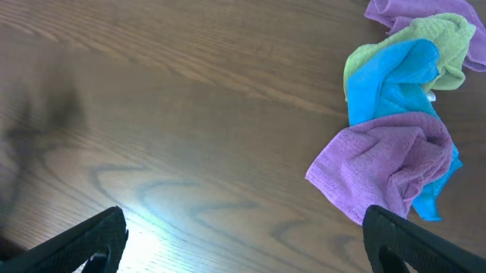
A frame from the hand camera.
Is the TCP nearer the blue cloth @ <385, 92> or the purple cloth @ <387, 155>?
the purple cloth
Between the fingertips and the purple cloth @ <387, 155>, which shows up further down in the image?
the fingertips
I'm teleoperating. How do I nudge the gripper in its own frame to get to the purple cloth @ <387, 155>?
right: 20.8 cm / down: 10.0 cm / forward: 23.5 cm
